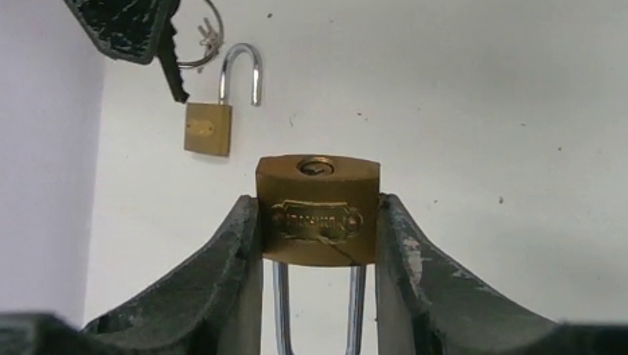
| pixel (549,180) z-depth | 34.4 centimetres. |
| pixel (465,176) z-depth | 38.5 centimetres. |
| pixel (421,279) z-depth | 9.2 centimetres. |
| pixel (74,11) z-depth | 12.5 centimetres. |
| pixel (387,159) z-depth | 43.4 centimetres. |
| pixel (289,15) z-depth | 50.9 centimetres. |
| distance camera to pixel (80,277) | 86.0 centimetres. |
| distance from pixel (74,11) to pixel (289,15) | 40.0 centimetres. |
